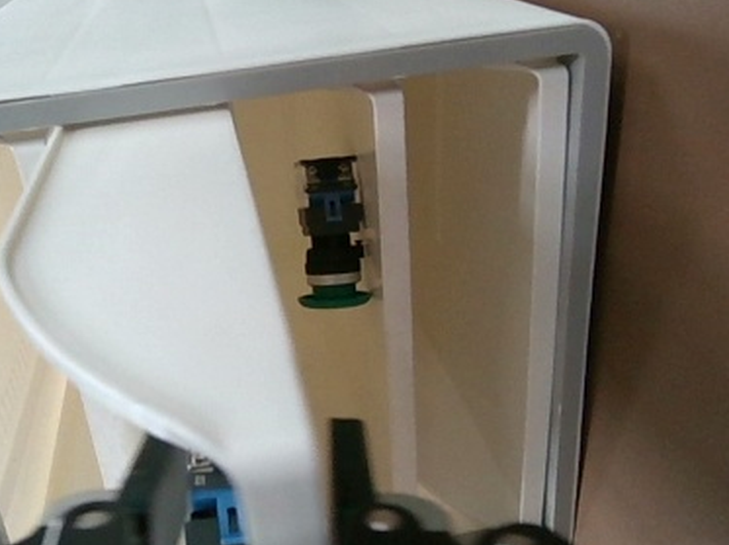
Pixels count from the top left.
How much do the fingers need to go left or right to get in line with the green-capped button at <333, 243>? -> Right: 2.7 cm.
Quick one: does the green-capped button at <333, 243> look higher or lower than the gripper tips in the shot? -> Higher.
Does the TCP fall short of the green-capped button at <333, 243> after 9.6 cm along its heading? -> Yes.
